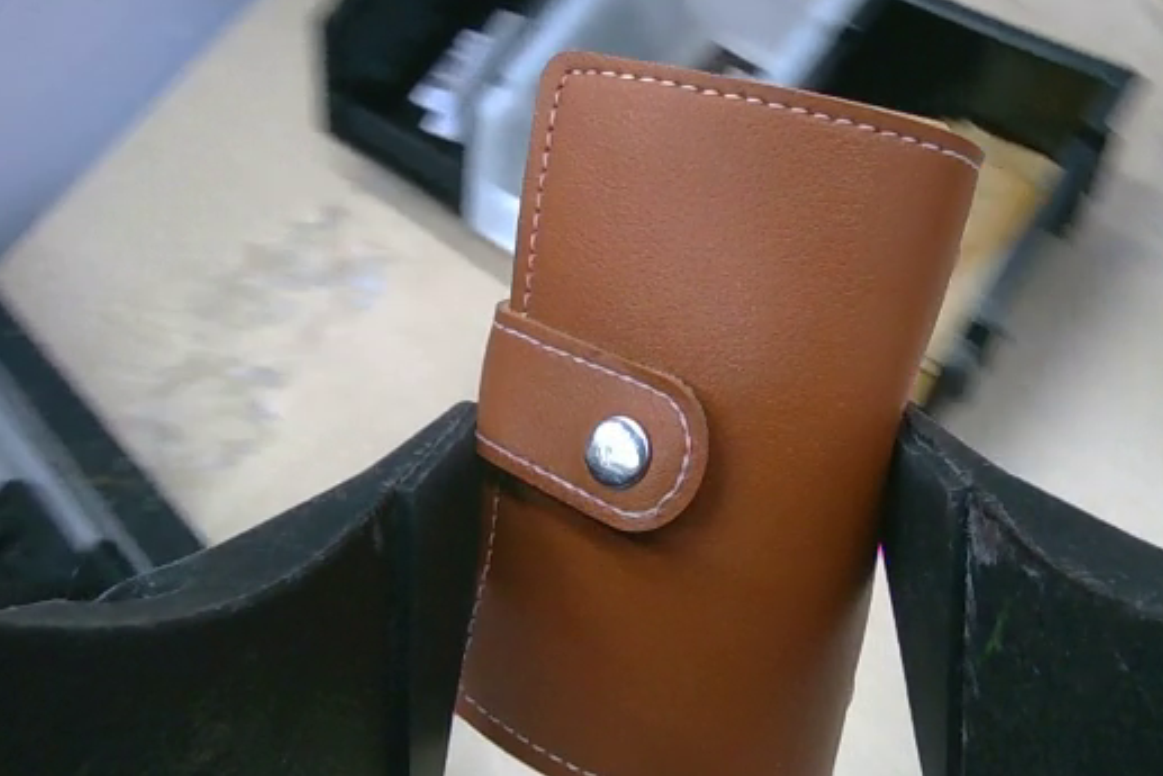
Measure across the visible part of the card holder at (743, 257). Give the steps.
Physical size ≈ 5.9 cm
Edge pixels: (479, 399), (883, 491)
Size in the image = √((883 − 479)² + (491 − 399)²) = 414 px
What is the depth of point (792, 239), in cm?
11.3
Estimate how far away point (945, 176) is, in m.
0.118
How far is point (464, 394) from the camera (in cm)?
43.8
